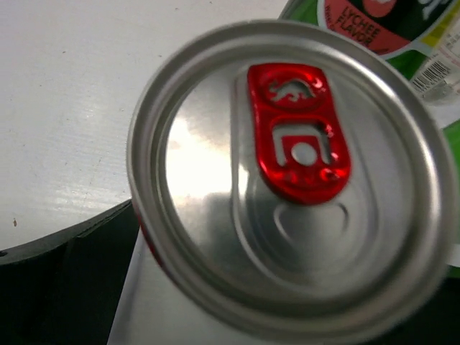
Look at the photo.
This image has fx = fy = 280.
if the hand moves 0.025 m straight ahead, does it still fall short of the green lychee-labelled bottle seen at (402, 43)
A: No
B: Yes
A
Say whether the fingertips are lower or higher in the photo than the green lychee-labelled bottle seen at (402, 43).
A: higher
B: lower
B
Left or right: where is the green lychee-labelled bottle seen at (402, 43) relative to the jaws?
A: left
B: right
B
